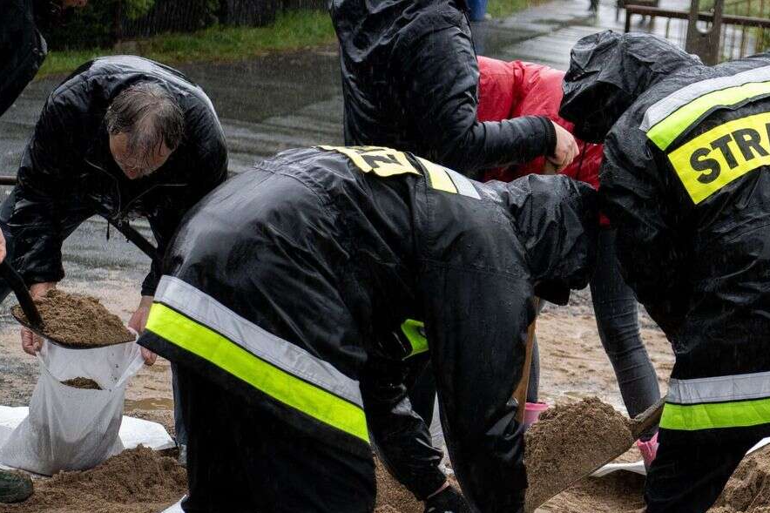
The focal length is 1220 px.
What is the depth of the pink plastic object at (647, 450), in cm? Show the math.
Edges: (656, 431), (648, 468)
Real span ≈ 14.5 cm
Apparent span = sqrt((656 - 648)^2 + (468 - 431)^2) = 38 px
Distance = focal length * real span / apparent span = 1220 * 14.5 / 38 = 465.5 cm
